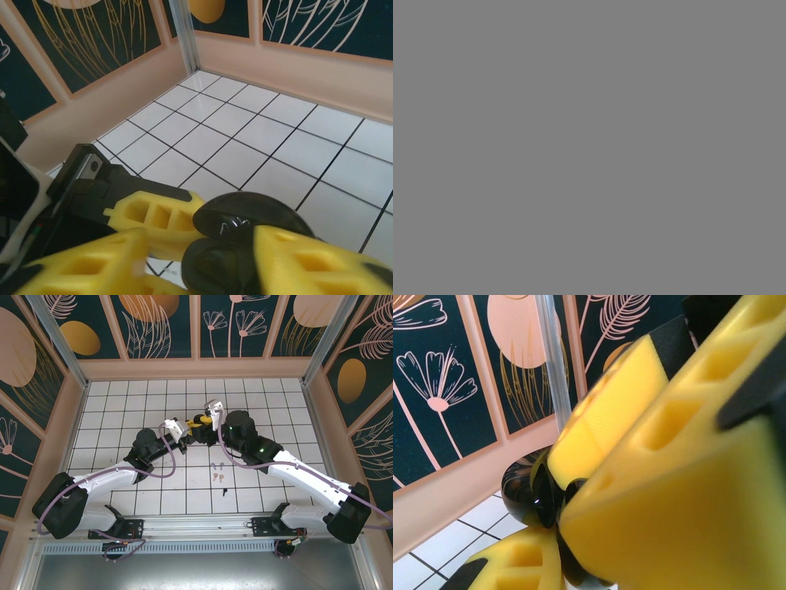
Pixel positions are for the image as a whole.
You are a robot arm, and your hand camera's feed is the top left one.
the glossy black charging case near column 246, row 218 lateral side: Right
